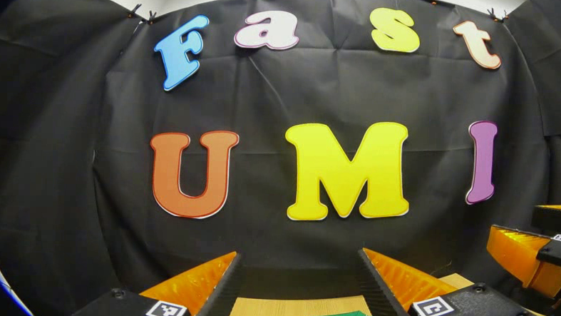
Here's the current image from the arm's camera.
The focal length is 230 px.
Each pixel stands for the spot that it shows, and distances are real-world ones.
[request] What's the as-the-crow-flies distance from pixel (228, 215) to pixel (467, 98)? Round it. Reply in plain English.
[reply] Roughly 85 cm.
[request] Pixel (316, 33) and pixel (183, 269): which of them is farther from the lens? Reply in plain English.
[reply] Pixel (316, 33) lies farther out.
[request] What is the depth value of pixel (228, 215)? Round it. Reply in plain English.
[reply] Approximately 60 cm.
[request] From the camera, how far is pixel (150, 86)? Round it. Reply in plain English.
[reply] Pixel (150, 86) sits about 74 cm away.
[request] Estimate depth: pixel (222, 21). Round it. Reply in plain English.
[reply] Around 77 cm.
